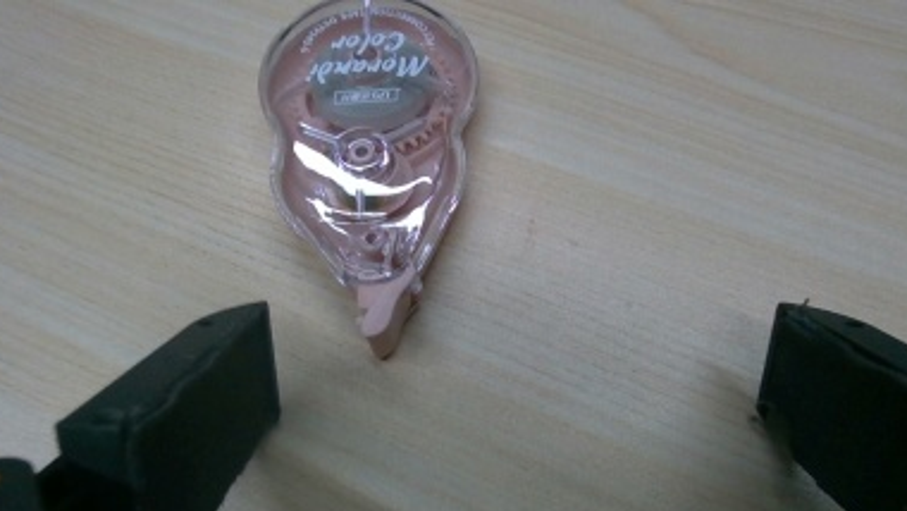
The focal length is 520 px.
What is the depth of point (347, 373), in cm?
10.5
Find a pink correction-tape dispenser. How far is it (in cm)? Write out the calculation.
Location: (371, 65)
Endpoints: (273, 179), (464, 179)
Size in the image = 464 - 273 = 191 px
Physical size ~ 4.2 cm
Depth = focal length * physical size / size in the image = 520 * 4.2 / 191 = 11.4 cm
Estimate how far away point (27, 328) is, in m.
0.11
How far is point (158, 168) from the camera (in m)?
0.13
